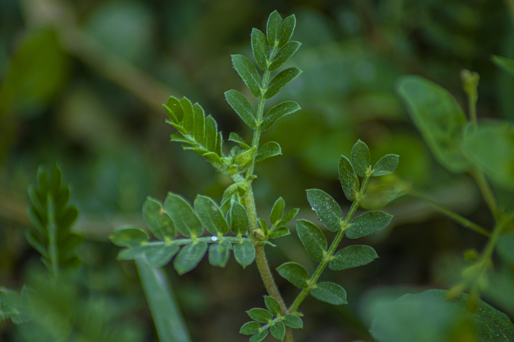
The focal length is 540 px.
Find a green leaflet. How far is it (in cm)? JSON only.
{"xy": [436, 119], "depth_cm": 11.7}
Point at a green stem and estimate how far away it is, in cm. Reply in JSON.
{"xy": [331, 247], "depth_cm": 8.9}
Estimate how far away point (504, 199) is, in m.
0.13
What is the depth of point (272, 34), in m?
0.09
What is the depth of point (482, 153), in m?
0.08
